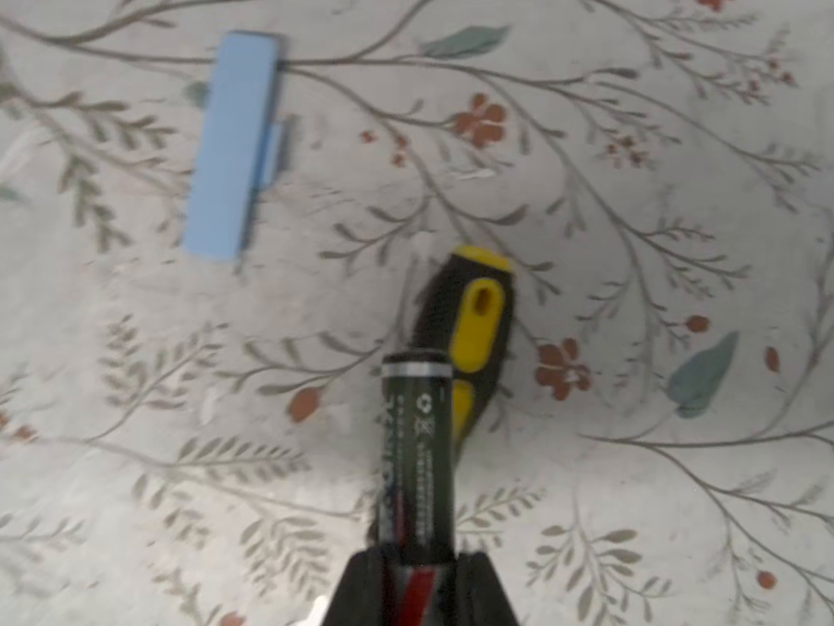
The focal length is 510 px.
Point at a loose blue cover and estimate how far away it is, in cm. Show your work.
Position in the image: (234, 145)
Edges: (200, 139), (282, 154)
Size in pixels = sqrt((282 - 200)^2 + (154 - 139)^2) = 83 px
True size ≈ 2.3 cm
Depth = focal length * true size / size in pixels = 510 * 2.3 / 83 = 14.1 cm
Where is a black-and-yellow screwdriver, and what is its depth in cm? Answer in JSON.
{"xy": [472, 322], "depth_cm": 13.3}
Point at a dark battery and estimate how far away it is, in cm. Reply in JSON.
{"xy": [416, 450], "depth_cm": 9.5}
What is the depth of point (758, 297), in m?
0.179
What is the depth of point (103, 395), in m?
0.141
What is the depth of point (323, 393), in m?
0.152
